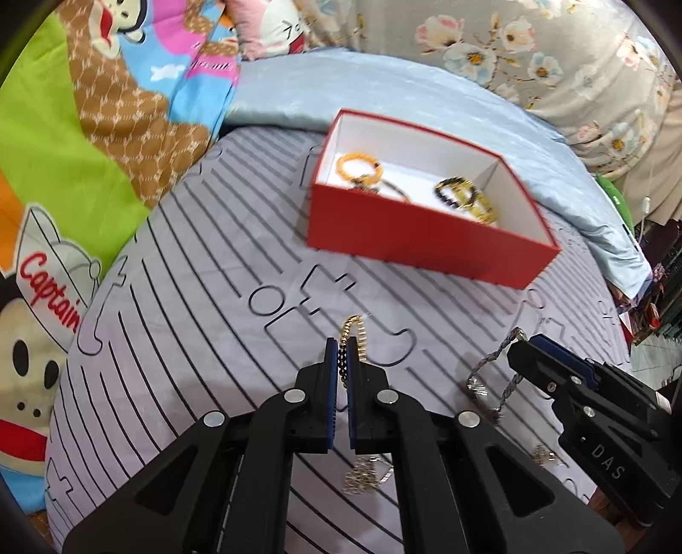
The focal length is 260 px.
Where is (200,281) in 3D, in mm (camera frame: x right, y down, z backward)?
(-109, 3, -182)

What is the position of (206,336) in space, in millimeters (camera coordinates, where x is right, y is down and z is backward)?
(-92, 41, -159)

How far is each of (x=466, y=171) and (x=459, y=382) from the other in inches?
11.14

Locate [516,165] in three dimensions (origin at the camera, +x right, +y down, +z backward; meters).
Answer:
(0.305, -0.193, -0.352)

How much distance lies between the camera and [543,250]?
18.1 cm

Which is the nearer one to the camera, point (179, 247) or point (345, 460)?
point (345, 460)

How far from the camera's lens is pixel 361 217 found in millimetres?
185

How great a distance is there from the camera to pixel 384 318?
0.190m

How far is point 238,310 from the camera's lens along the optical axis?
0.175 m

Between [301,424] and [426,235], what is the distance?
0.161 metres

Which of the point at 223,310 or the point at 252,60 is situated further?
the point at 252,60

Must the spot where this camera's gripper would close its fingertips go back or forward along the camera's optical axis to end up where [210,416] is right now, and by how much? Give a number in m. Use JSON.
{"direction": "back", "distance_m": 0.064}

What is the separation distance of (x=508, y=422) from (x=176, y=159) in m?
0.463

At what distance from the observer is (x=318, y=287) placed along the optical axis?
0.198 metres

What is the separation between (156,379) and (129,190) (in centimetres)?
23.3

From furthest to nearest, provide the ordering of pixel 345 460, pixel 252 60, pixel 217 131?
pixel 252 60
pixel 217 131
pixel 345 460

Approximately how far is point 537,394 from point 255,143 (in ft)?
1.416

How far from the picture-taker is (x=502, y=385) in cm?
16.9

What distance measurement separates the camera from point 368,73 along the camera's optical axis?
22.03 inches

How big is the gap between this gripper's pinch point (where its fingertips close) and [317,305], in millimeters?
62

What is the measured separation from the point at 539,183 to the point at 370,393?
1.549 ft

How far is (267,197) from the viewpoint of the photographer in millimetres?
248

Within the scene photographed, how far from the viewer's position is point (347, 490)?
4.66 inches

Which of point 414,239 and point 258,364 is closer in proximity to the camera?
point 258,364

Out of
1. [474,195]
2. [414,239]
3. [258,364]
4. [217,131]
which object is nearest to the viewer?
[258,364]

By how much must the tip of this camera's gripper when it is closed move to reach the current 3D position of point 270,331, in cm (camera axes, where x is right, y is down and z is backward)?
(-4.8, 0.2, -4.0)

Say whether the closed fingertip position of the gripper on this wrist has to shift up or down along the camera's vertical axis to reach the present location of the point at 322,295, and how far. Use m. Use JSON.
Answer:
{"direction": "up", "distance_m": 0.021}
